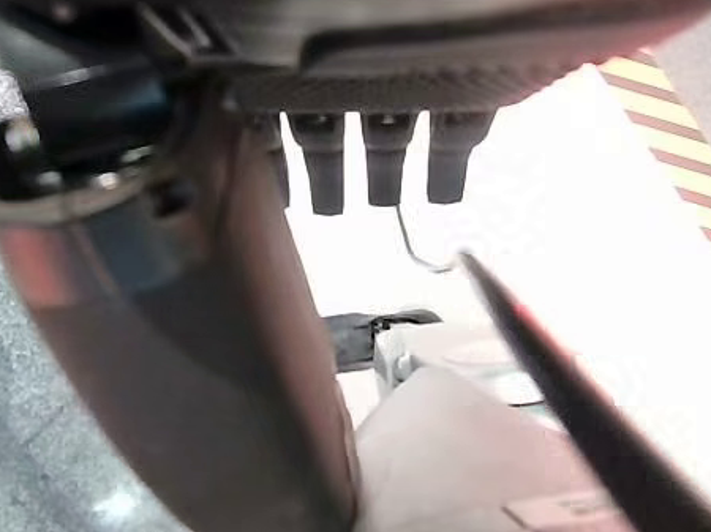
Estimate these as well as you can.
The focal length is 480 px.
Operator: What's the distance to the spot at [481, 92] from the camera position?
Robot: 68 millimetres
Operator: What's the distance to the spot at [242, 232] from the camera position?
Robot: 65 millimetres
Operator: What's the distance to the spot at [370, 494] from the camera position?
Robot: 128 millimetres
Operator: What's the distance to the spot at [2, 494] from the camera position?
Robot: 537 millimetres
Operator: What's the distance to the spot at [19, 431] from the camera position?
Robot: 548 millimetres
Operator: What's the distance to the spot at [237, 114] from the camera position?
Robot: 64 millimetres
